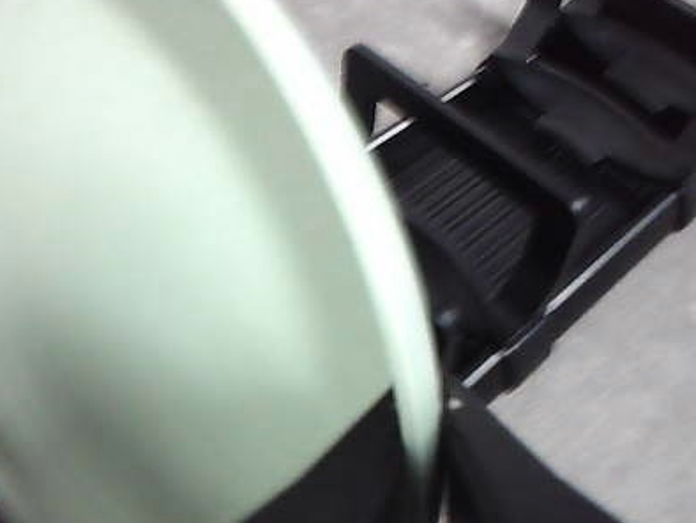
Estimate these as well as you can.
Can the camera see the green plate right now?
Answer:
yes
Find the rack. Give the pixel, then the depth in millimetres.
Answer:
column 608, row 119, 342 millimeters
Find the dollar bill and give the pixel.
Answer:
no dollar bill in this image
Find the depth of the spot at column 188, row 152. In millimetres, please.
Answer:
153
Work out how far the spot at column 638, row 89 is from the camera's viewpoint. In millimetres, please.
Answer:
350
